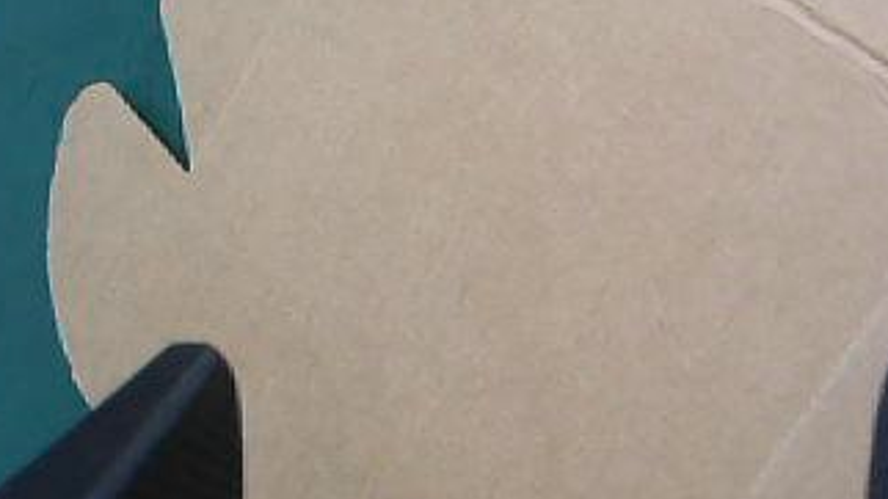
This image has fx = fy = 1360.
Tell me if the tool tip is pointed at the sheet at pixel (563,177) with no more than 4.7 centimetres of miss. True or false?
False
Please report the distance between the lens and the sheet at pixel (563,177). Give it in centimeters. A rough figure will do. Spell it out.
Forty centimetres
